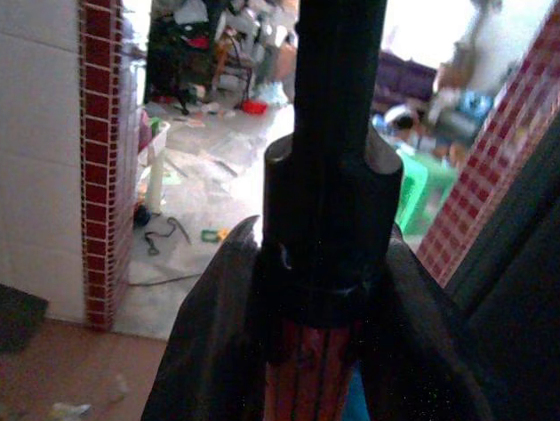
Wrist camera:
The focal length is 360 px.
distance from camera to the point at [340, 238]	6.1 cm.
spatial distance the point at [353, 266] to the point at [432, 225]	111.1 cm.
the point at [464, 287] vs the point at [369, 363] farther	The point at [464, 287].
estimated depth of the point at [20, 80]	69.5 cm.
